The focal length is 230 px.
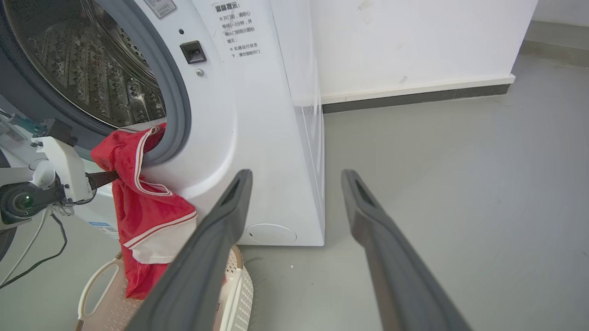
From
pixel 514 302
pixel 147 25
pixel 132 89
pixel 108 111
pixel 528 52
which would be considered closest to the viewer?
pixel 147 25

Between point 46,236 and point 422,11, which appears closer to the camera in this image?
point 422,11

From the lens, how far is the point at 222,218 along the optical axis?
8.0 centimetres

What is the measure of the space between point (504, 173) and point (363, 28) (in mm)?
590

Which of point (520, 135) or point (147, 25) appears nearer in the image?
point (147, 25)

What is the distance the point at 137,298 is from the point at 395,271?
60.4cm

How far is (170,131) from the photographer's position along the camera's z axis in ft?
1.07

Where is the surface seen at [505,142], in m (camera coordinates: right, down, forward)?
(0.646, -0.058, 0.659)

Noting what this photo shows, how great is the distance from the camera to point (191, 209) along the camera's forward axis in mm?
430

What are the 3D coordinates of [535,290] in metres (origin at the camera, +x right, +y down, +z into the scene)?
(0.469, 0.250, 0.400)

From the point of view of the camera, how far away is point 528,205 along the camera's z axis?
1.693 ft

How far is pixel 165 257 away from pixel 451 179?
743 mm

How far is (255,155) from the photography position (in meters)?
0.32

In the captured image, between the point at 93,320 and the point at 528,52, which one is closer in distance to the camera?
the point at 93,320

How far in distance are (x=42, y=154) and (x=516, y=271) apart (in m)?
0.83

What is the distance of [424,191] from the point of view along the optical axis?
1.983ft

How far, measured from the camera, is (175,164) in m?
0.39

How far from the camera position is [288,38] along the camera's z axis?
26.1 cm

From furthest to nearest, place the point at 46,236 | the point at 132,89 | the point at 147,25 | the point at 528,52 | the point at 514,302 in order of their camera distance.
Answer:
the point at 528,52 → the point at 46,236 → the point at 132,89 → the point at 514,302 → the point at 147,25

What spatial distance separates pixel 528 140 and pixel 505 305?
20.37 inches

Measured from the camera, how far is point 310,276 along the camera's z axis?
50.9 centimetres

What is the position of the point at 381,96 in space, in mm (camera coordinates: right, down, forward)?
(338, -252, 858)

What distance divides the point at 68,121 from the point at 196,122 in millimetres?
298
